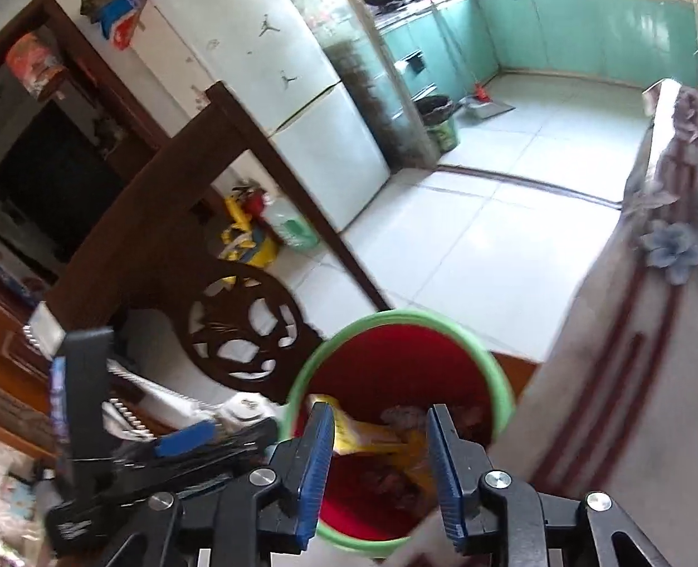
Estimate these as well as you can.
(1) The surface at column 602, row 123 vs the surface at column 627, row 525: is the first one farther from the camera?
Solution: yes
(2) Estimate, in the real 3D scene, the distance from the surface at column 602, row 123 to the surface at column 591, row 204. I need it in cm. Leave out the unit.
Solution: 72.3
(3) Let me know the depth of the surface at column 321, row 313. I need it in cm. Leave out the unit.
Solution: 140.9
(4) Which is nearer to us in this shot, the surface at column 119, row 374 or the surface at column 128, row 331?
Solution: surface at column 119, row 374
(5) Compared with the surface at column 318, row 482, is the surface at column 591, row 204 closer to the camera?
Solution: no
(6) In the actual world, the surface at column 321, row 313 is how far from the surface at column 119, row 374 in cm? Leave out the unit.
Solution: 105.0
